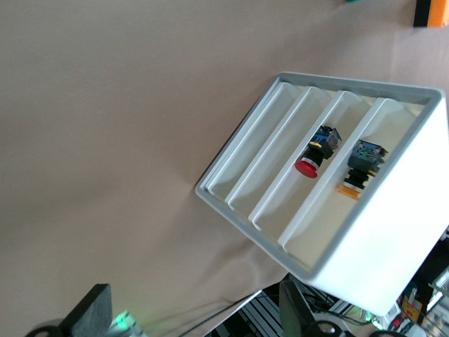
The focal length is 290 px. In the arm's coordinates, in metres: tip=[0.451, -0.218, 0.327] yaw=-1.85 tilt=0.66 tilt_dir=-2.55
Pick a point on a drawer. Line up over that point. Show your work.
Drawer: pixel (275, 157)
Spot straight below the gripper: (91, 132)
Offset right in the image ≈ 0.260 m
Offset up in the image ≈ -0.061 m
Image right, in the arm's axes = (cos(yaw), sin(yaw)) = (cos(-1.85), sin(-1.85)) = (-0.276, -0.961)
Image up, in the arm's axes = (-sin(yaw), cos(yaw)) = (0.961, -0.276)
Move = offset right × image right + offset up × image up = 0.260 × (-0.276, -0.961) + (-0.061) × (0.961, -0.276) = (-0.130, -0.233) m
Target = tip + move = (0.451, -0.218) + (-0.130, -0.233) = (0.321, -0.451) m
Length of the move = √((-0.130)² + (-0.233)²) = 0.267 m
Lined up already (within 0.02 m)? 0.267 ≥ 0.02, so no
